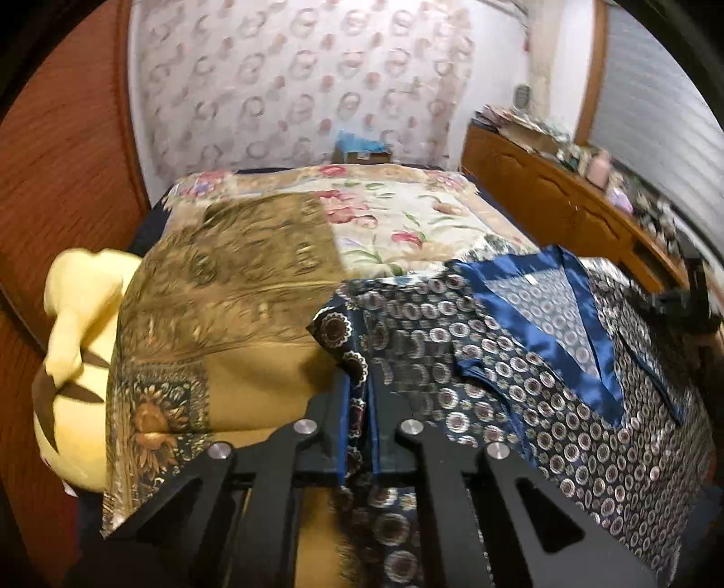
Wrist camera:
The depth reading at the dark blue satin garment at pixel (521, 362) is 204 mm.
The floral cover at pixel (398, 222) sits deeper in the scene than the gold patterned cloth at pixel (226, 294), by 747 mm.
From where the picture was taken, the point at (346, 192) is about 1046 mm away.
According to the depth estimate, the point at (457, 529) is 39 mm from the camera.
